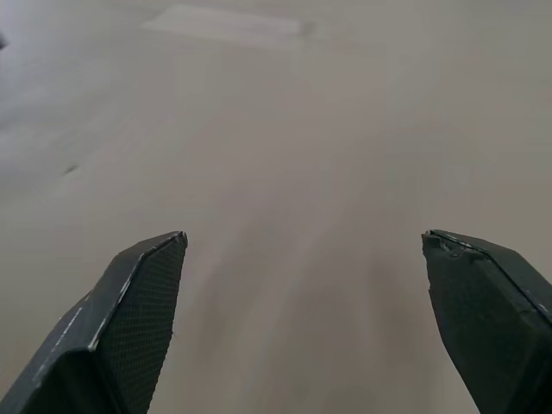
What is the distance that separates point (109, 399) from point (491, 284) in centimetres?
7.6

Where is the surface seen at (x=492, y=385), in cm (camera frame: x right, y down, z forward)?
(4.4, 3.6, 6.7)

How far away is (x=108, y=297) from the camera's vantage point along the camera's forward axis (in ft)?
0.208

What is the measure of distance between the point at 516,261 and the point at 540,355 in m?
0.020

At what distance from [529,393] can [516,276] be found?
2.1 cm

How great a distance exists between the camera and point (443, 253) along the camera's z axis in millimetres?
87

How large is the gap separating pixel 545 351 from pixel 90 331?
0.077 meters

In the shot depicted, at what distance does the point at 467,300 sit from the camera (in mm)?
75

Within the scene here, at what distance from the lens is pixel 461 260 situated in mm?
78

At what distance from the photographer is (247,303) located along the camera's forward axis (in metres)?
0.141

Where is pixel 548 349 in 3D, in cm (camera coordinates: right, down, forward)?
(4.6, 2.4, 5.5)

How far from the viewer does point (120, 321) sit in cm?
6.1

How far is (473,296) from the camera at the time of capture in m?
0.073

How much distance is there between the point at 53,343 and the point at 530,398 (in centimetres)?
8.4

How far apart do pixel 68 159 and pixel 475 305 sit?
0.787 ft

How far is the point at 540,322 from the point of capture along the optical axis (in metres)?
0.058

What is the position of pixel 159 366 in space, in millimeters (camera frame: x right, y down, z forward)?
(-25, 36, 76)

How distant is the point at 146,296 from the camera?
0.072 meters
